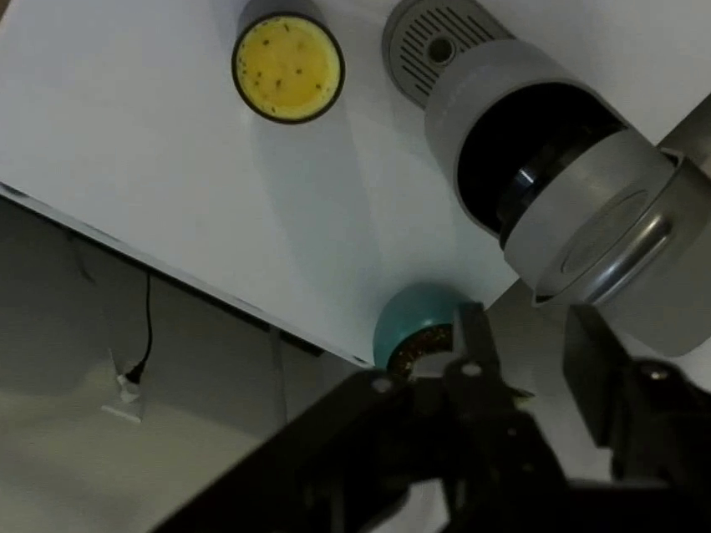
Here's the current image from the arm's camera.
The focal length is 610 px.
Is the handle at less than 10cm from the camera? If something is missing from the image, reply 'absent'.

no

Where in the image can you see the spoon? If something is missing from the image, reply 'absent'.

absent

